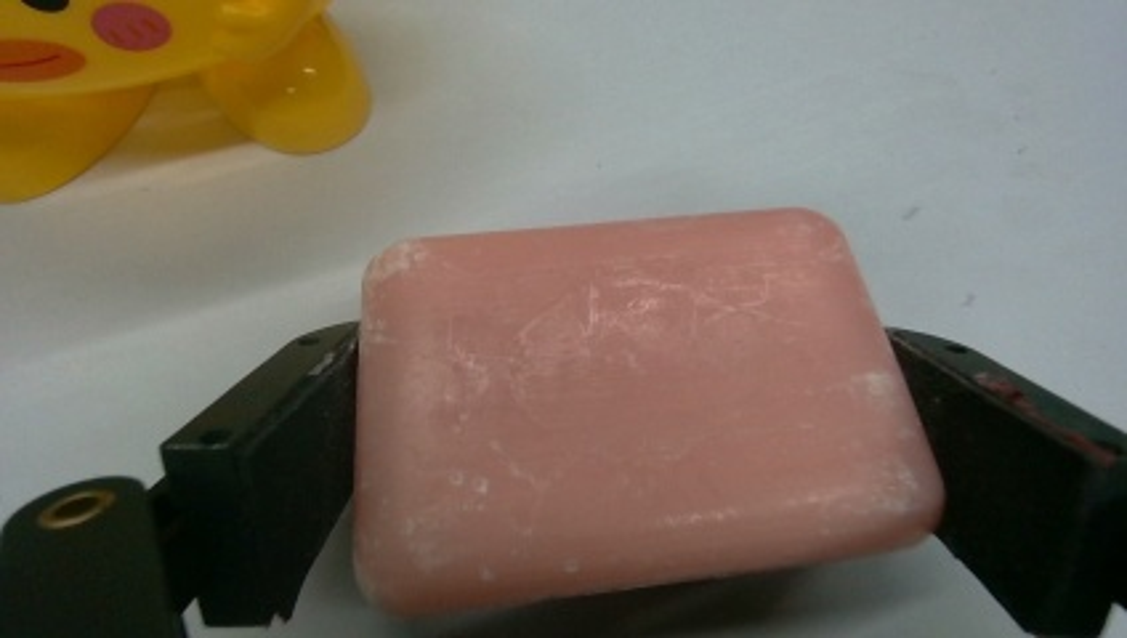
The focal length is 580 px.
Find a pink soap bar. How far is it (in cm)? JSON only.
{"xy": [639, 424], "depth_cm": 7.0}
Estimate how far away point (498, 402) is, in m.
0.071
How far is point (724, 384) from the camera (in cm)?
7.3
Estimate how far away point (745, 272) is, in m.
0.080
